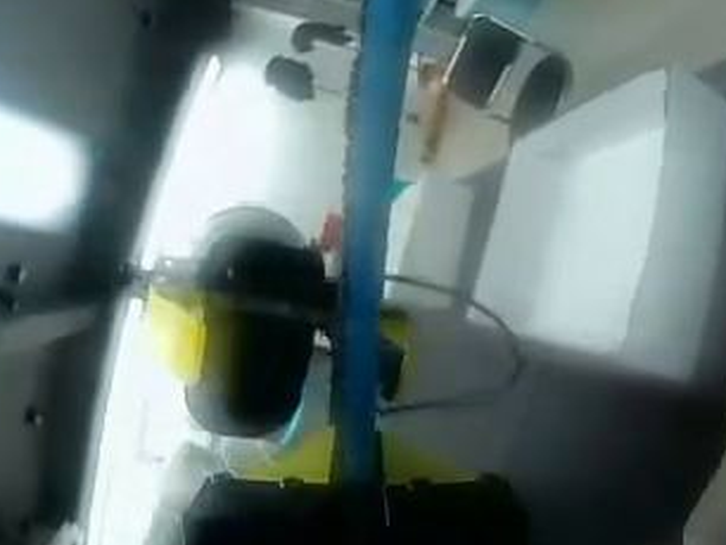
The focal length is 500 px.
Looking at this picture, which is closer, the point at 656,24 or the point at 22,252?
the point at 656,24

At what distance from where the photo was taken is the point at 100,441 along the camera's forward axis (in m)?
4.207

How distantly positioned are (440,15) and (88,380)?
5.035 metres

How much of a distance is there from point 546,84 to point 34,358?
4.521 m

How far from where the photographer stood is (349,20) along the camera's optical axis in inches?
180.85

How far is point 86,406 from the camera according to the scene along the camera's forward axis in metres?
4.395

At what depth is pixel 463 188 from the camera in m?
1.173

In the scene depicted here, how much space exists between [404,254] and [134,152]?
4148 mm

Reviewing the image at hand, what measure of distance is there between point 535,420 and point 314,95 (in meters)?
4.417

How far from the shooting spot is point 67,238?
4.109 m

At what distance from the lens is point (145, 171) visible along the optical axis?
14.527 ft

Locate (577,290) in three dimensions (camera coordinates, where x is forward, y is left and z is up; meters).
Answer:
(0.611, -0.279, -0.026)

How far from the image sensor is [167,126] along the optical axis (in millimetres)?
4426

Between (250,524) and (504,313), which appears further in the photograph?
(504,313)

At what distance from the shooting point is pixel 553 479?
549 mm

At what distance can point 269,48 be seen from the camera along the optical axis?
457.1 cm

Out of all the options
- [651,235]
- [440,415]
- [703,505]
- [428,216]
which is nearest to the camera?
[703,505]

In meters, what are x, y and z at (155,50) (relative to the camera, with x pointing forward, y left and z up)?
(4.331, 2.077, 2.182)

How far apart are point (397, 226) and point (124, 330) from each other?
13.146 ft

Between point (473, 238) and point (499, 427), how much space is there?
491mm

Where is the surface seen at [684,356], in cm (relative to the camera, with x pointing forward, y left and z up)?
(38.6, -29.3, -8.1)

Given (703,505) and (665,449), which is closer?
(703,505)

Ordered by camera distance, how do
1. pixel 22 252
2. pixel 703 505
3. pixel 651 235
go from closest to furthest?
1. pixel 703 505
2. pixel 651 235
3. pixel 22 252
